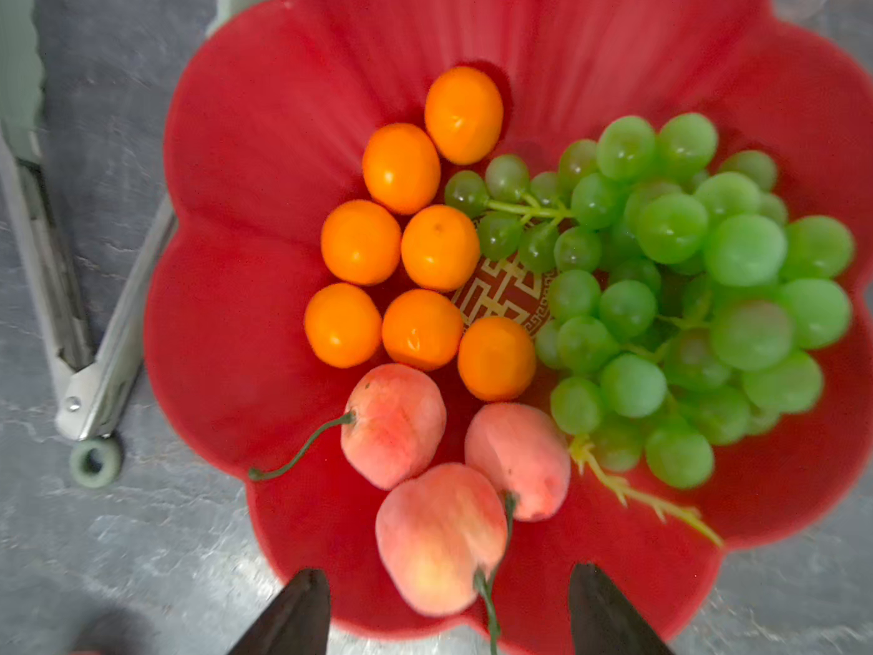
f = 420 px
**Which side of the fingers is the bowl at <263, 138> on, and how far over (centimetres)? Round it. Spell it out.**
left seven centimetres

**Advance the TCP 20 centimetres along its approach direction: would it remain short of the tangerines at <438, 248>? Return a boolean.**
false

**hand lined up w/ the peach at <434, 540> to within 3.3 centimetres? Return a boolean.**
true

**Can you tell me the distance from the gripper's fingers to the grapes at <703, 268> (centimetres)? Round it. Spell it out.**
eleven centimetres

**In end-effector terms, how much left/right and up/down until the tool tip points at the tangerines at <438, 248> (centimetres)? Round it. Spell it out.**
left zero centimetres, then up five centimetres

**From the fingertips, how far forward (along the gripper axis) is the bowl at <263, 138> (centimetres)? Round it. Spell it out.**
twelve centimetres

